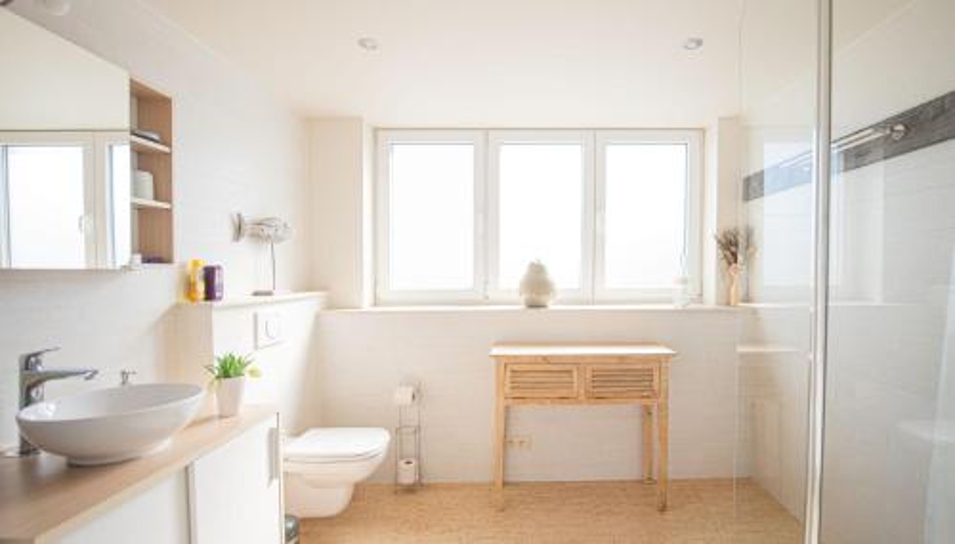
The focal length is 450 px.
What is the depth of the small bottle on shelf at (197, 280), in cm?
175.3
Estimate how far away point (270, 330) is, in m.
2.07
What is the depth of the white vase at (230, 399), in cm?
156.2
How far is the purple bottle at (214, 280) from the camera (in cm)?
178.4
